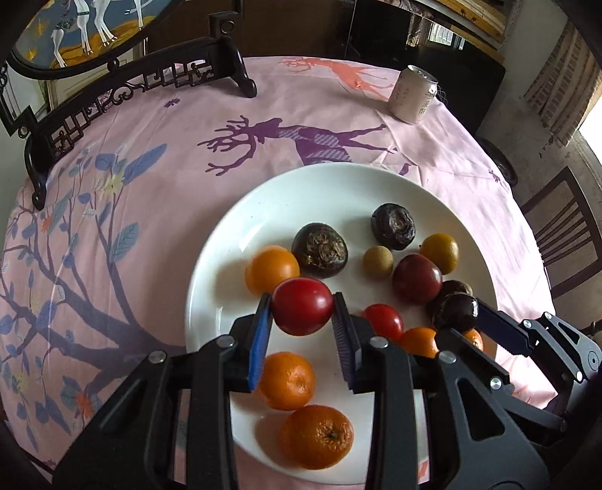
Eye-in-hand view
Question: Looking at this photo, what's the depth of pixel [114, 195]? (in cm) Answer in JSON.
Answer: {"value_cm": 19}

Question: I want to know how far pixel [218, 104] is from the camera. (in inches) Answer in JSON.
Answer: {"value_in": 11}

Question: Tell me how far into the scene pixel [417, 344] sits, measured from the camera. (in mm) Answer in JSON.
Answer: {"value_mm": 130}

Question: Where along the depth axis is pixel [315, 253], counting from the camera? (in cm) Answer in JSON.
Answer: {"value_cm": 16}

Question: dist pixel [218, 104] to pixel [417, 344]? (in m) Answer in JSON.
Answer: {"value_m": 0.36}

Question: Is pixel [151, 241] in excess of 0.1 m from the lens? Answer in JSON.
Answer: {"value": true}

